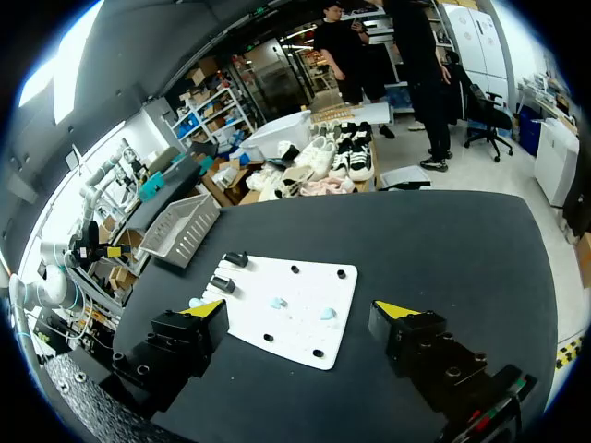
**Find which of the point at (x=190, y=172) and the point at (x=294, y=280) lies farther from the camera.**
It would be the point at (x=190, y=172).

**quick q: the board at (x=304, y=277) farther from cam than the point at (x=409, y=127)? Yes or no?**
No

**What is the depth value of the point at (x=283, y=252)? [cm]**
It's 37.5cm away.

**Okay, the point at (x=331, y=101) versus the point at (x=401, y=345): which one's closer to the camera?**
Looks like the point at (x=401, y=345).

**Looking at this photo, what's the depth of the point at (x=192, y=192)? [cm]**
About 144.7cm from the camera.

